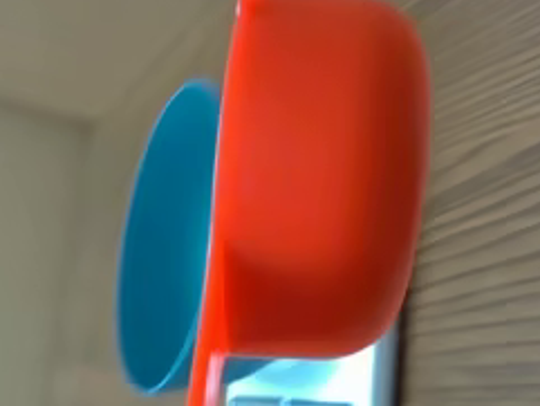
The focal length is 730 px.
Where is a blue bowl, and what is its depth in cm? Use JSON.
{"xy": [166, 220], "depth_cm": 46.5}
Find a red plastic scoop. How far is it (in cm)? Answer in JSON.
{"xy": [321, 162], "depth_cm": 10.0}
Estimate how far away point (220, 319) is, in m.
0.10
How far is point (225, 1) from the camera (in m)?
0.68
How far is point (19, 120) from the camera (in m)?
1.13
